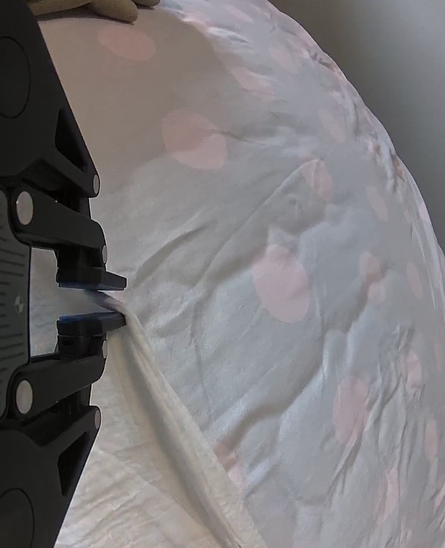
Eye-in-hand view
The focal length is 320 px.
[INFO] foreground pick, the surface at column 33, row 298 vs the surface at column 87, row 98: The surface at column 33, row 298.
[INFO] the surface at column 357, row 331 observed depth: 0.33 m.
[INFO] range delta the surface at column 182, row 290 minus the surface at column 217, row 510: 0.06 m.
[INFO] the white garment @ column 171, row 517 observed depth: 0.15 m.
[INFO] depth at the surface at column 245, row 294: 0.25 m.
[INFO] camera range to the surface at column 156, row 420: 0.16 m.
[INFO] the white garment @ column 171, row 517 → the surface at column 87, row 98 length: 0.31 m.
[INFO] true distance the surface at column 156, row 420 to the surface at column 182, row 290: 0.09 m.
